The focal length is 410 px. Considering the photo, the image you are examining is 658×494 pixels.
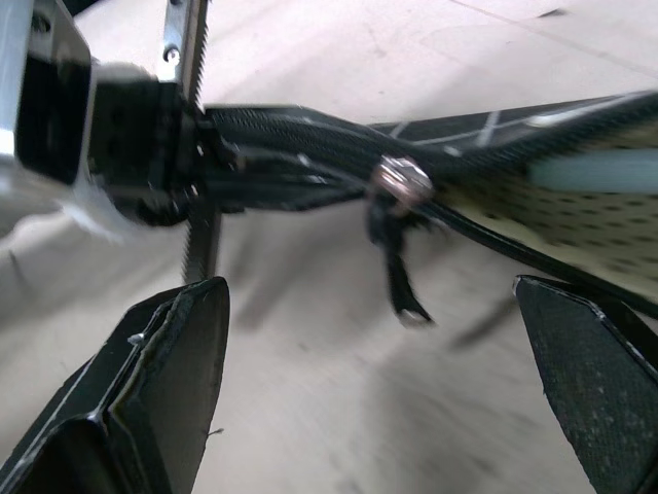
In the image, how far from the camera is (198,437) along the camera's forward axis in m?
0.077

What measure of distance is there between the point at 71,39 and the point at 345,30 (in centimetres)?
19.1

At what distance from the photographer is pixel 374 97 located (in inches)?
8.87

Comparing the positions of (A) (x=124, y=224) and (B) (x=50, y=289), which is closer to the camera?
(A) (x=124, y=224)

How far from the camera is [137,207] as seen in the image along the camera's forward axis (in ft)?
0.479

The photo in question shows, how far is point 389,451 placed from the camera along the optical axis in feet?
0.407

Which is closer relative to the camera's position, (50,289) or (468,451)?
(468,451)

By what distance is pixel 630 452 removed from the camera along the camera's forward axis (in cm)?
6.4

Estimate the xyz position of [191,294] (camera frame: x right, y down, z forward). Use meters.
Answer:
(-0.025, 0.009, 0.078)

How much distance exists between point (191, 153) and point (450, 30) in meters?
0.185

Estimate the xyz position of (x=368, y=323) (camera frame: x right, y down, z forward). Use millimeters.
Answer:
(17, 27, 148)

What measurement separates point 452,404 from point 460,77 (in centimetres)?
16.8

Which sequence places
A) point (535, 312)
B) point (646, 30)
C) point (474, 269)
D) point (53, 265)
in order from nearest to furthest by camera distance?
point (535, 312) < point (474, 269) < point (646, 30) < point (53, 265)

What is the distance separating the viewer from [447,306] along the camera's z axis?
141mm

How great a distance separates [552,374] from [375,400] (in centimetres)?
6.3

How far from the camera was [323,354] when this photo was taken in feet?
0.483

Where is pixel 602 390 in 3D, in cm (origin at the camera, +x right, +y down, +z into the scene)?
(4.9, 2.5, 6.9)

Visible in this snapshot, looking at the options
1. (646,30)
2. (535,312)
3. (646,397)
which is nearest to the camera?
(646,397)

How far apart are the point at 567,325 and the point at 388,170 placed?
5.0 cm

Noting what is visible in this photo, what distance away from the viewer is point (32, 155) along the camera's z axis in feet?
0.350

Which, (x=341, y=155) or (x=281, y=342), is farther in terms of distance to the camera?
(x=281, y=342)

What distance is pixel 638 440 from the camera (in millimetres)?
62
